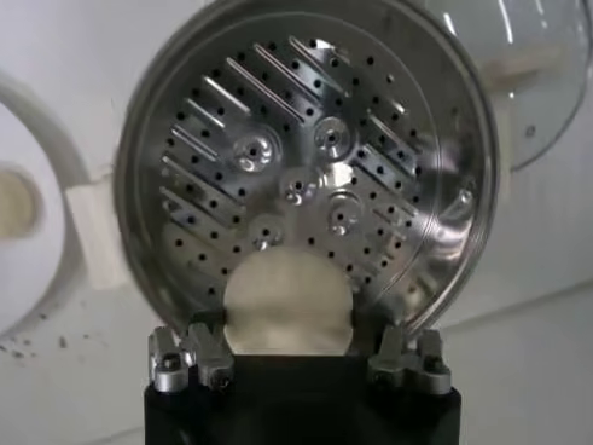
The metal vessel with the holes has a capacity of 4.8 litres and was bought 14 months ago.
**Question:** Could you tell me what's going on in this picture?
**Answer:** A gripper holds a pale, rounded bun-like item over a metal steamer with a perforated base, with a glass lid and a white plate nearby on a pale surface.

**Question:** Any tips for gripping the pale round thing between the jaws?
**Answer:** Gently, without squeezing hard

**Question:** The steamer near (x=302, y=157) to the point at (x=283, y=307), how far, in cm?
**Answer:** 16.9 centimeters

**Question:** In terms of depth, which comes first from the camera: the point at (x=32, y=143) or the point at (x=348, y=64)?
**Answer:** the point at (x=348, y=64)

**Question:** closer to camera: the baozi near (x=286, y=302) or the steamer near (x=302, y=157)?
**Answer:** the baozi

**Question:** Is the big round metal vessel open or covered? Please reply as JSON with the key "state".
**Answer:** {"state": "open"}

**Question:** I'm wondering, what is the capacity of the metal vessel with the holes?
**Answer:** Its capacity is 4.8 litres.

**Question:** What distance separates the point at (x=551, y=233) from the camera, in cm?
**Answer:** 64.1 centimeters

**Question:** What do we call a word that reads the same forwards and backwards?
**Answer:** A word that reads the same both ways is called a palindrome.

